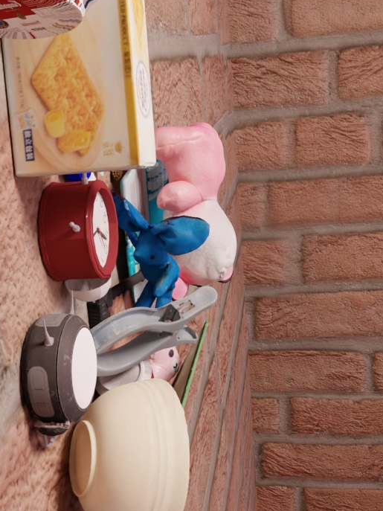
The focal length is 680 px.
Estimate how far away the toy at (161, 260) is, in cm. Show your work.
Endpoints: (134, 207), (135, 305)
Real span ≈ 10.4 cm
Span in pixels = √((135 - 134)² + (305 - 207)²) = 98 px
Distance = focal length × real span / span in pixels = 680 × 10.4 / 98 = 72.2 cm
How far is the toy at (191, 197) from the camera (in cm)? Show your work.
Endpoints: (182, 126), (206, 285)
Real span ≈ 20.0 cm
Span in pixels = √((206 - 182)² + (285 - 126)²) = 161 px
Distance = focal length × real span / span in pixels = 680 × 20.0 / 161 = 84.5 cm
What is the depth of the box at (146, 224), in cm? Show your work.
Endpoints: (145, 169), (162, 306)
Real span ≈ 18.3 cm
Span in pixels = √((162 - 145)² + (306 - 169)²) = 138 px
Distance = focal length × real span / span in pixels = 680 × 18.3 / 138 = 90.2 cm
